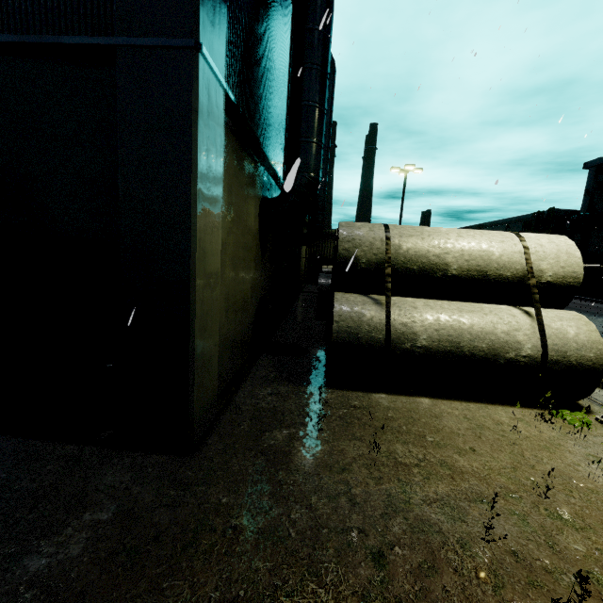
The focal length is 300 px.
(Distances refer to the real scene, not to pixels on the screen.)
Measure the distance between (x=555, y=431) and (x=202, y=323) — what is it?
6453mm

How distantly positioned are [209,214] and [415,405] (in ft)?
17.1

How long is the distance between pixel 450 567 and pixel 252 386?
433 cm

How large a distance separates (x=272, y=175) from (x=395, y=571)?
888cm

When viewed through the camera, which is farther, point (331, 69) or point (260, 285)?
point (331, 69)

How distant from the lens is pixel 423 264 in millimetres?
6984

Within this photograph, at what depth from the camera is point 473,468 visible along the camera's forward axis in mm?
4293

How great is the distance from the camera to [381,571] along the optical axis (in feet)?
9.18

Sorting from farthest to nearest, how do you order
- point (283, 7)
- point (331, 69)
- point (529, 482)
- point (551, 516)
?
point (331, 69) > point (283, 7) > point (529, 482) > point (551, 516)

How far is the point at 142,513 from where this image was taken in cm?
322

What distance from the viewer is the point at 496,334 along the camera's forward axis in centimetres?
623

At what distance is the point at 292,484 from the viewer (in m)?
3.76

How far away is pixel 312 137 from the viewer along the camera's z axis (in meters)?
7.57

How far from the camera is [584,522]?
3508mm

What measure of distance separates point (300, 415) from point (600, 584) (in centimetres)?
387

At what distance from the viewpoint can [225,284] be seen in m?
5.70

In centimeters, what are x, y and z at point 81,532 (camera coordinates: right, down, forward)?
(-216, 227, 296)

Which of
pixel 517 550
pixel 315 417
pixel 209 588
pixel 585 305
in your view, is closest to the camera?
pixel 209 588

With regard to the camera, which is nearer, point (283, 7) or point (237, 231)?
point (237, 231)

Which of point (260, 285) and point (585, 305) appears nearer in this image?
point (260, 285)

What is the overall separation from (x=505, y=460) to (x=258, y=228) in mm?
6991

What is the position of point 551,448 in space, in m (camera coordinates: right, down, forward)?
(4.07, 2.40, 4.91)

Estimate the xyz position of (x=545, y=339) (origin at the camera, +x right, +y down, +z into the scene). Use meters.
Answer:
(4.99, 0.78, 6.15)
